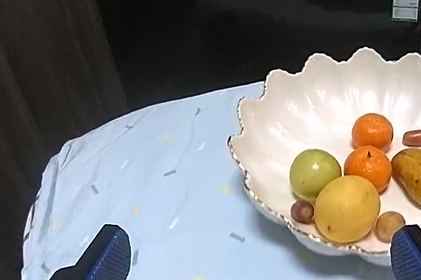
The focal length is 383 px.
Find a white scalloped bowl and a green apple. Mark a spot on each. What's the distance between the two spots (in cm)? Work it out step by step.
White scalloped bowl: at (389, 90), depth ≈ 44.1 cm
Green apple: at (315, 175), depth ≈ 33.3 cm
Gap across the image ≈ 13.8 cm
Depth gap = 44.1 - 33.3 = 10.8 cm
Total distance = sqrt(gap across the image^2 + depth gap^2) = sqrt(13.8^2 + 10.8^2) = 17.5 cm
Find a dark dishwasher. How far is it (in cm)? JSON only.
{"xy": [259, 16], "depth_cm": 62.3}
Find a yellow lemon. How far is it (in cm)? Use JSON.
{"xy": [347, 209], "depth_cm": 28.8}
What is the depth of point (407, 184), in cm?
33.5
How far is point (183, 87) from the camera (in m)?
0.755
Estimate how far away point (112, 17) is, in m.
0.678
